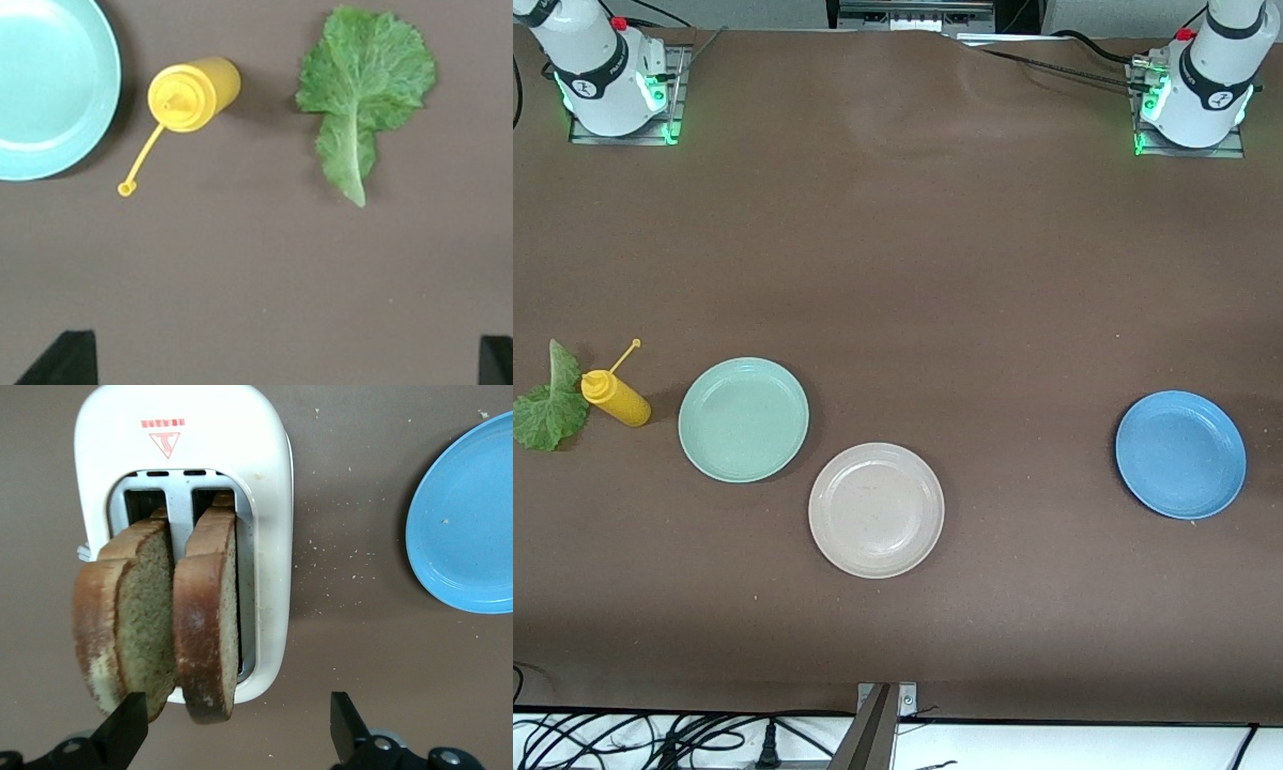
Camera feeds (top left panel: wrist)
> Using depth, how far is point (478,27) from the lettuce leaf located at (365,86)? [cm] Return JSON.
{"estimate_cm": 11.6}
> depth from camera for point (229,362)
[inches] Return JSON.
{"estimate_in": 26.3}
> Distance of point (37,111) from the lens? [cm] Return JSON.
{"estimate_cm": 61.5}
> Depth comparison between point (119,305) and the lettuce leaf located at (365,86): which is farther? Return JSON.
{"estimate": "point (119,305)"}
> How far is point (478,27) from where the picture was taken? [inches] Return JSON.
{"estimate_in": 21.7}
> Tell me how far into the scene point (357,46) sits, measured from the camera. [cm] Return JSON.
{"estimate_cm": 55.5}
